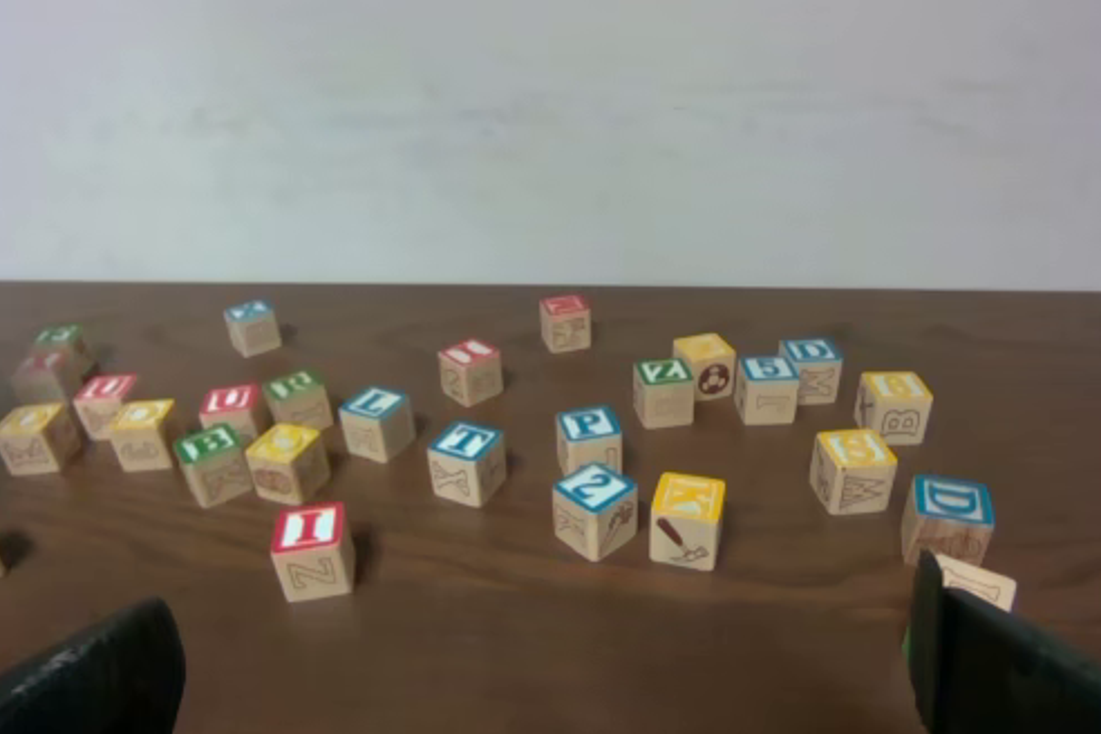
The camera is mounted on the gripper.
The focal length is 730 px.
Planning a pinch grasp on the cube at (312, 549): how wide is it? Tell me briefly. Answer: The breadth of the cube at (312, 549) is about 35 mm.
What depth would a depth sensor at the camera report for the cube at (312, 549)? Tell me briefly. Answer: The cube at (312, 549) appears at a camera distance of 317 mm.
